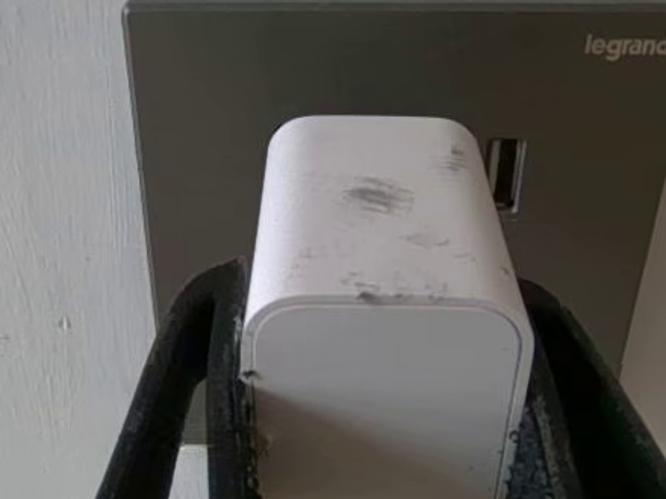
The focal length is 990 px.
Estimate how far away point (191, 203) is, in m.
0.158
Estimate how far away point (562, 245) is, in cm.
16.2
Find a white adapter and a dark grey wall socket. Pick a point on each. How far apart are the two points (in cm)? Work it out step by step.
White adapter: pixel (388, 389), depth: about 10.3 cm
Dark grey wall socket: pixel (371, 58), depth: about 14.3 cm
Difference in the image plane: about 4.7 cm
Depth difference = 14.3 - 10.3 = 4.0 cm
Distance = sqrt(difference in the image plane^2 + depth difference^2) = sqrt(4.7^2 + 4.0^2) = 6.2 cm
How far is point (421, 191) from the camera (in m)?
0.116
